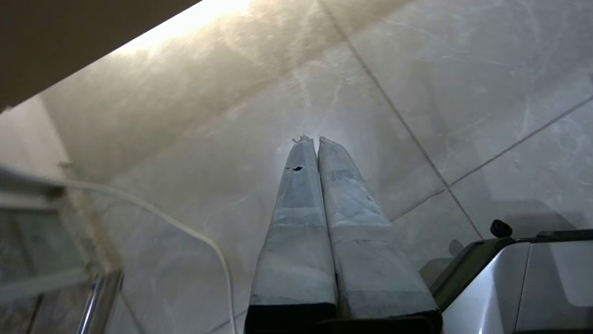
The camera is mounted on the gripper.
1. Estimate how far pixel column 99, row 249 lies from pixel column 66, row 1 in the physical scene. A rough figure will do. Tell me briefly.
Around 15in.
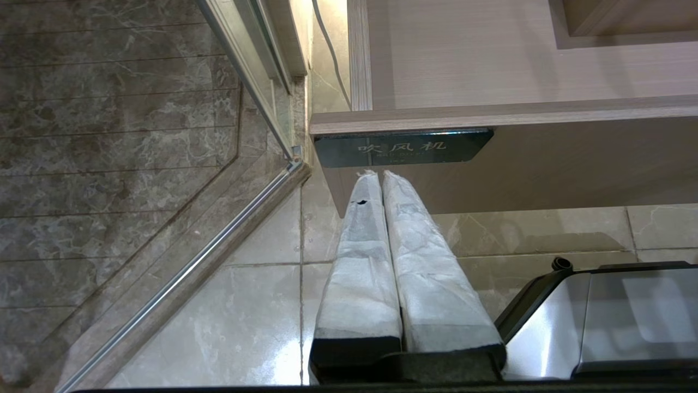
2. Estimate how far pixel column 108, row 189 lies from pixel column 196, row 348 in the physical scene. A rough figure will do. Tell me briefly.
Around 12in.
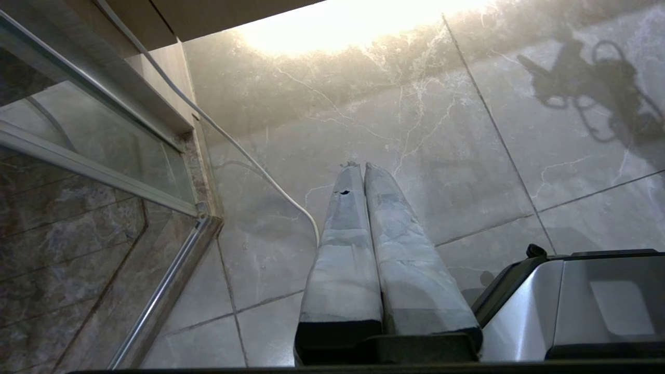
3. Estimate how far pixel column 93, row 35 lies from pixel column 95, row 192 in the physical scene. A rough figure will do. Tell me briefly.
Around 13in.
